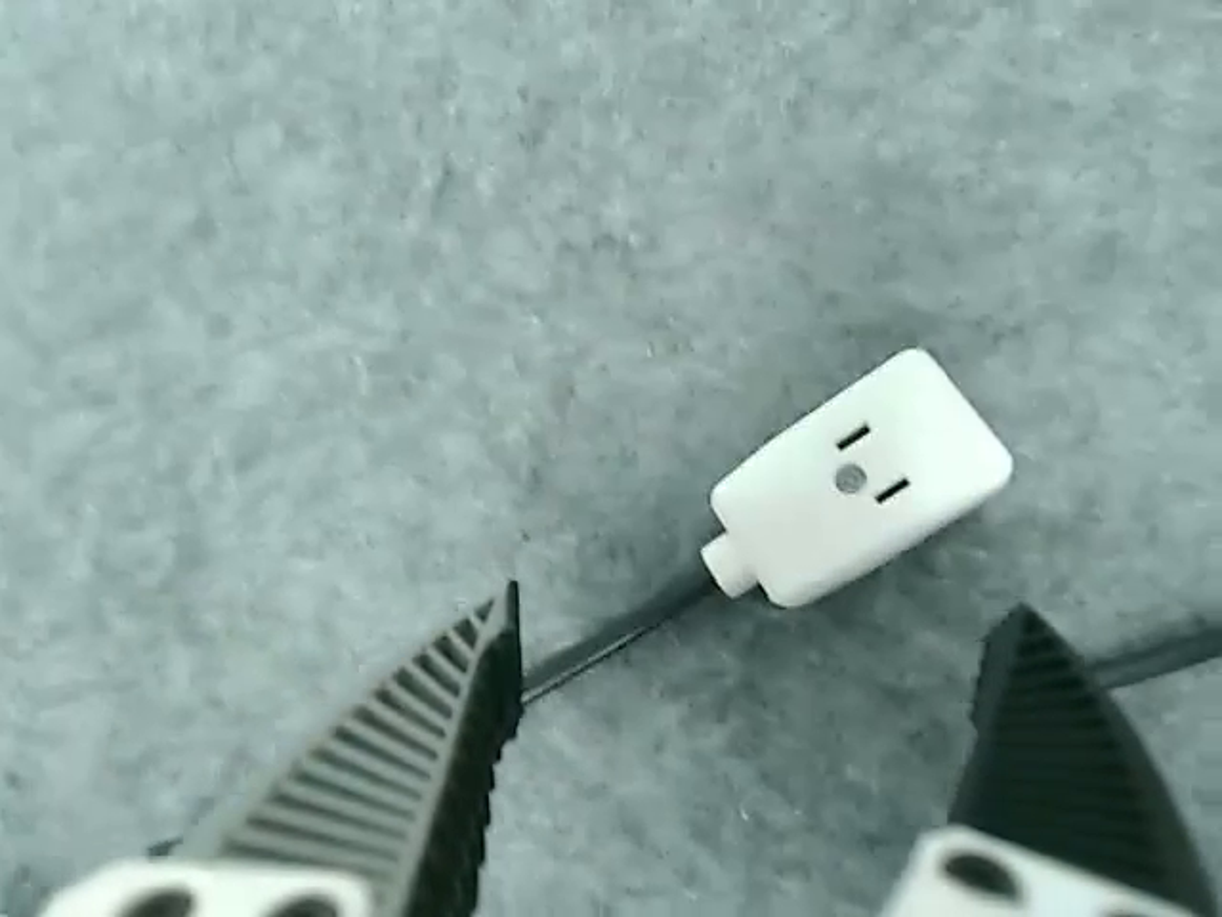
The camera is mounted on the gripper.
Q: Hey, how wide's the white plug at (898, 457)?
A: 3.1 cm
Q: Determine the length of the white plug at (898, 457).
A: 5.8 cm
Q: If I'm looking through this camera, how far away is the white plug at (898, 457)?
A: 15.9 cm
